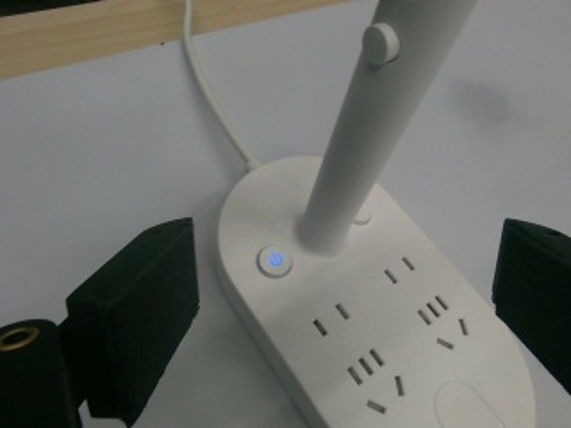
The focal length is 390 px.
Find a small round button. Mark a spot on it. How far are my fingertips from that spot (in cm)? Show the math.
Where the fingertips would meet: at (343, 239), depth ≈ 11.4 cm
Small round button: at (275, 261), depth ≈ 17.7 cm
Forward = object depth - fingertip depth = 17.7 - 11.4 = 6.3 cm
Right of the fingertips ≈ -2.6 cm
Down from the fingertips ≈ 1.4 cm
Total distance = √(forward² + right² + down²) = √(6.3² + (-2.6)² + 1.4²) = 7.0 cm
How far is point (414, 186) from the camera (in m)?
0.26
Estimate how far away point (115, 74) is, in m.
0.26
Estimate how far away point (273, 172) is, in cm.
20.7
